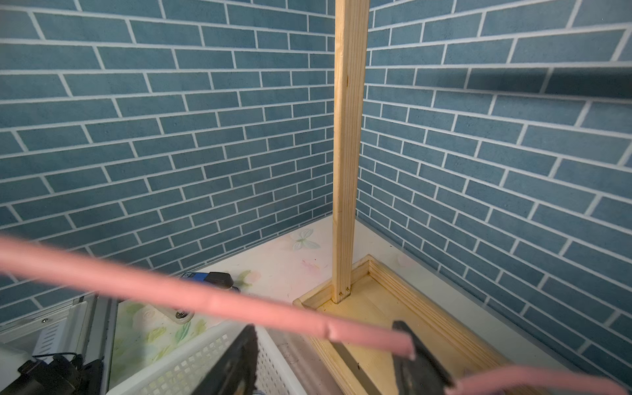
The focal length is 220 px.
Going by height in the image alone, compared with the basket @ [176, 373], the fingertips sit higher.
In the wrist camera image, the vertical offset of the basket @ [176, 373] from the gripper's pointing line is 10.9 inches down.
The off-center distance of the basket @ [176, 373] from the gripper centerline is 8.6 inches left.
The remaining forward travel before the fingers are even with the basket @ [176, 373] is 5.1 inches.
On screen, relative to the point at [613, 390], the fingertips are higher.
